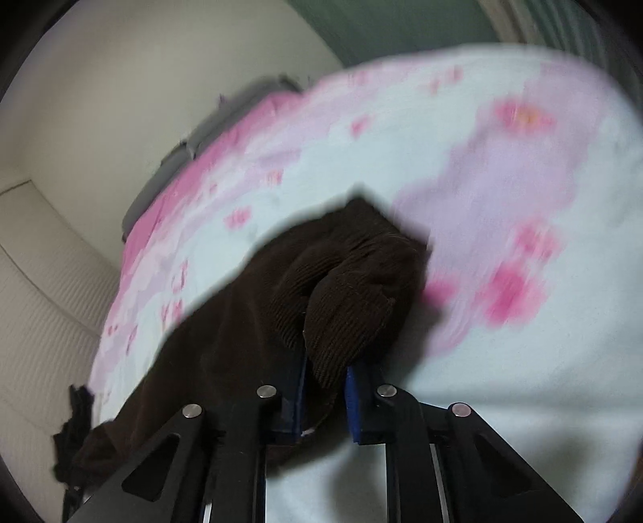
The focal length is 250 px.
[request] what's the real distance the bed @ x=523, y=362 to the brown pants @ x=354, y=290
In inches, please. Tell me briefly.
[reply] Close to 3.8 inches.
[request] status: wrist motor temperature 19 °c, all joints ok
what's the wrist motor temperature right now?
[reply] 19 °c
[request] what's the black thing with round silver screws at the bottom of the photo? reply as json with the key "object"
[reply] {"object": "gripper"}
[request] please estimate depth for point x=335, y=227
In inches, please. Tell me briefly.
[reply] Somewhere near 6.1 inches.
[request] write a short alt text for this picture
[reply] a black gripper reaches toward a crumpled dark brown cloth on a floral-patterned bed cover.
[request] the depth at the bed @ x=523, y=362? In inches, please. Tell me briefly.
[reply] The depth is 3.5 inches.
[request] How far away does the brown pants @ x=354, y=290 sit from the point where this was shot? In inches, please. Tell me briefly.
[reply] That's 4.1 inches.
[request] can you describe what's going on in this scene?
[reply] a two-fingered gripper is at a bunched-up piece of dark ribbed fabric lying on a bed. the bedding is white with pink and purple flower patterns, and there's a pale wall and some grey fabric in the background.
